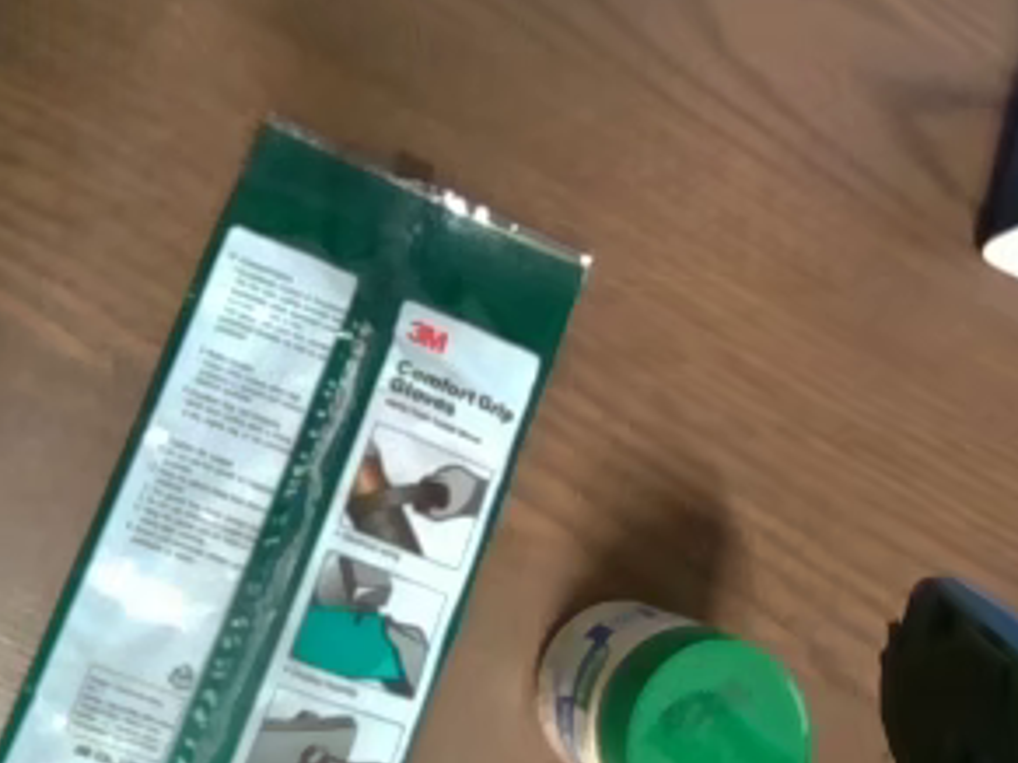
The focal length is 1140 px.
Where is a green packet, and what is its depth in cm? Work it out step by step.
Position in the image: (239, 659)
Edges: (111, 486), (456, 631)
Size in the image = √((456 - 111)² + (631 - 486)²) = 374 px
Physical size ≈ 13.5 cm
Depth = focal length × physical size / size in the image = 1140 × 13.5 / 374 = 41.1 cm
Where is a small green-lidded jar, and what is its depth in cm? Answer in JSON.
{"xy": [673, 712], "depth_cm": 35.8}
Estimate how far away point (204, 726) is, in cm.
38.5
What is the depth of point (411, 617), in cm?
41.0
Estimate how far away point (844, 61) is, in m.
0.510
